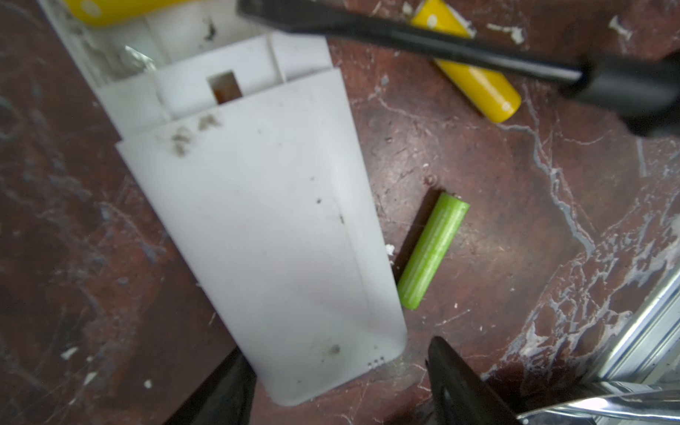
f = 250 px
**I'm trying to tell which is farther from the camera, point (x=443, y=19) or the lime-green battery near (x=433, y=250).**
The lime-green battery near (x=433, y=250)

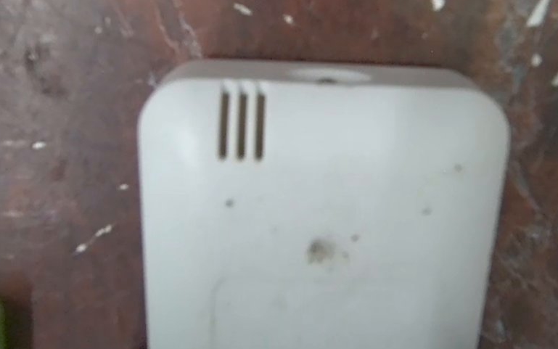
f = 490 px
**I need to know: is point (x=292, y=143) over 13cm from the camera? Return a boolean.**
False

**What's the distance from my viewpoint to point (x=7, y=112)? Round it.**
9cm

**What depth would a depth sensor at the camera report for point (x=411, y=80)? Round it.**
7cm

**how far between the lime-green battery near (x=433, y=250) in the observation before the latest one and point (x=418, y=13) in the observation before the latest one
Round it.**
7cm

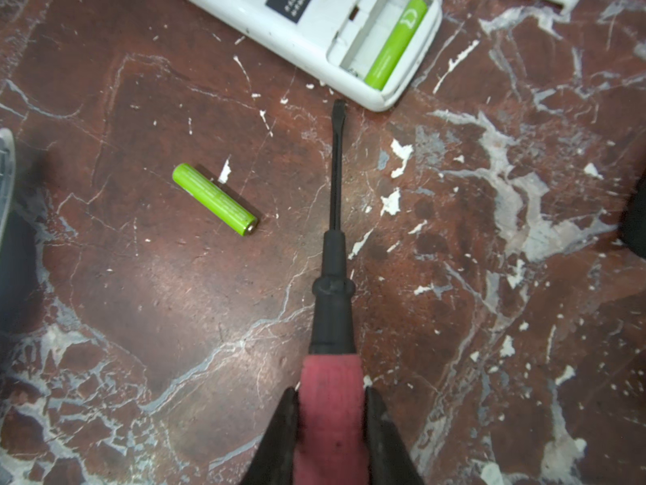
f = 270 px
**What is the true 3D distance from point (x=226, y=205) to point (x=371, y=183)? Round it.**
7cm

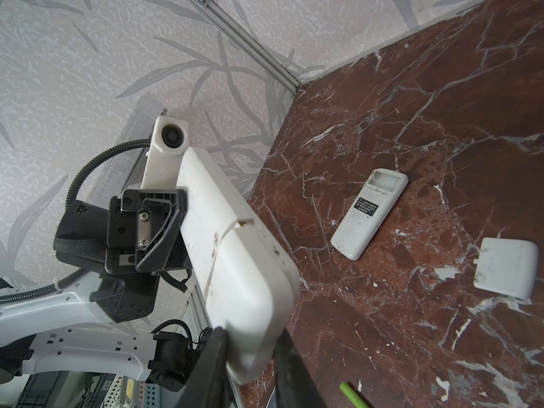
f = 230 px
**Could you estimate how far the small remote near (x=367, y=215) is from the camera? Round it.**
35cm

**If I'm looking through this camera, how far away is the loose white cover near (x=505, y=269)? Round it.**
23cm

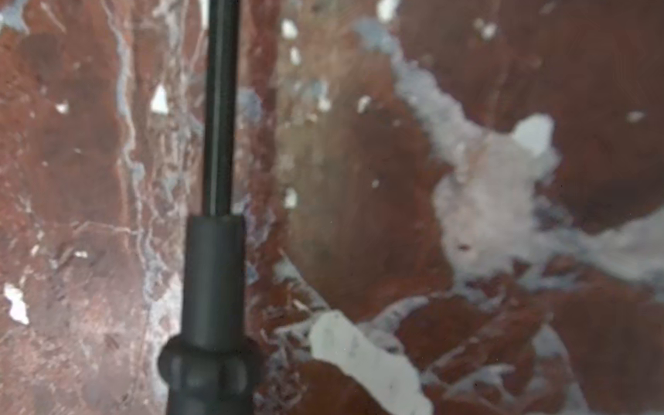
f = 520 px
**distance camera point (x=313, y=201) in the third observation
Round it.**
13cm

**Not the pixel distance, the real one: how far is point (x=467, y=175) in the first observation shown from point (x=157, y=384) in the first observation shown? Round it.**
14cm

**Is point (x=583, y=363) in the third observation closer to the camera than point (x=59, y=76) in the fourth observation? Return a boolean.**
True

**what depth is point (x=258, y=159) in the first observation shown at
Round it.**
6cm

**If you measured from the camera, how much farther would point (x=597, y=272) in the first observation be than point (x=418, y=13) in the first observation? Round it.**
7cm

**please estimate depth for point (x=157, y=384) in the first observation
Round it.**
9cm

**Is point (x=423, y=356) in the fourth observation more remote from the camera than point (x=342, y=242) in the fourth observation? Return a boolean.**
False

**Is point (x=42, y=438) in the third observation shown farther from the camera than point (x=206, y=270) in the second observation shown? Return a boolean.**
True

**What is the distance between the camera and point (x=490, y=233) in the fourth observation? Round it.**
26cm

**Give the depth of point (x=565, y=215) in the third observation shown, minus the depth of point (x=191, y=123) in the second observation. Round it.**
6cm

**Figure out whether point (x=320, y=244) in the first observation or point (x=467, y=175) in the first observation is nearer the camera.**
Point (x=320, y=244) in the first observation

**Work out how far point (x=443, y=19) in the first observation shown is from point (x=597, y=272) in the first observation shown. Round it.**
15cm

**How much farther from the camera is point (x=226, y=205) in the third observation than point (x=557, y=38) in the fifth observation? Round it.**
4cm

